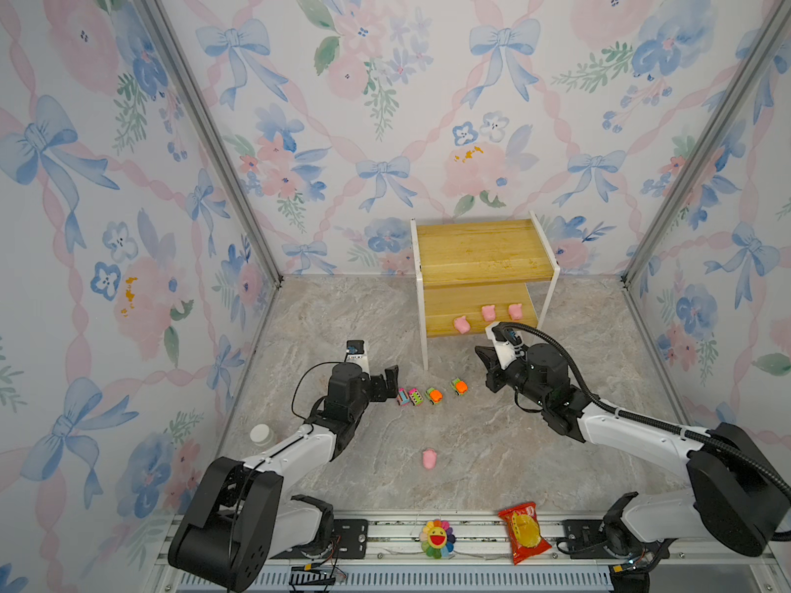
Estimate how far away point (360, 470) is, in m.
0.85
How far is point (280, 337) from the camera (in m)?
1.08
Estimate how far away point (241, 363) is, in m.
1.07
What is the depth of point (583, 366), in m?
1.02
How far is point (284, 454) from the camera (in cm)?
51.7
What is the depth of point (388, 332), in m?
1.09
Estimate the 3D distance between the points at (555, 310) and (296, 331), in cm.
78.7
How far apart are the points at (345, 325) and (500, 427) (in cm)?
53.0
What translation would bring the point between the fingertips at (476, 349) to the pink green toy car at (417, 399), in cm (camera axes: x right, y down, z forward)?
-13.9, 13.3, 8.8
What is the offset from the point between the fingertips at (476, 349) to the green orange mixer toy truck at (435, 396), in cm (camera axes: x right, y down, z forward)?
-9.3, 12.7, 9.6
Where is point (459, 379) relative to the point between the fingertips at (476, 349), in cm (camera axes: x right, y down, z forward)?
-2.8, 9.2, 14.1
